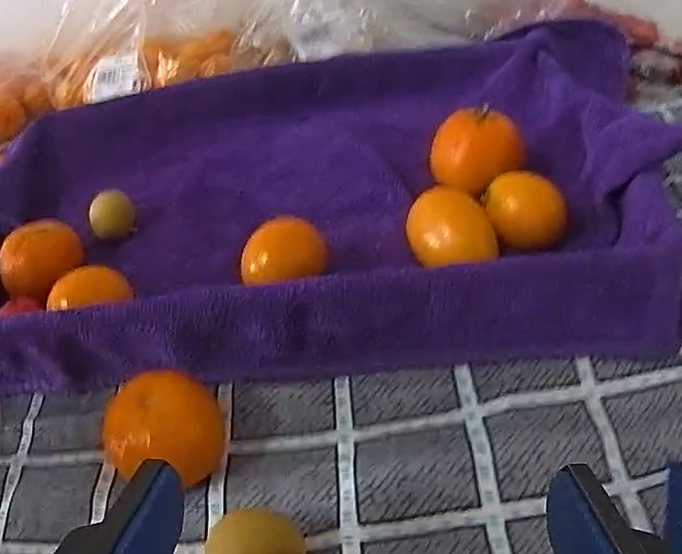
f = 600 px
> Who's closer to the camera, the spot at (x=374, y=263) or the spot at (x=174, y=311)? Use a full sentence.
Out of the spot at (x=374, y=263) and the spot at (x=174, y=311), closest to the camera is the spot at (x=174, y=311).
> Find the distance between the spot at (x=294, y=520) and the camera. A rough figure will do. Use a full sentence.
The distance from the camera to the spot at (x=294, y=520) is 17 cm.
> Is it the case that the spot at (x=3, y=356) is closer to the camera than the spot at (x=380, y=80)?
yes
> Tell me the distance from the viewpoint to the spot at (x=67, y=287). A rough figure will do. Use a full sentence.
From the viewpoint of this photo, the spot at (x=67, y=287) is 22 cm away.
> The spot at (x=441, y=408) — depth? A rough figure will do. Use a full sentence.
The distance from the camera to the spot at (x=441, y=408) is 20 cm.
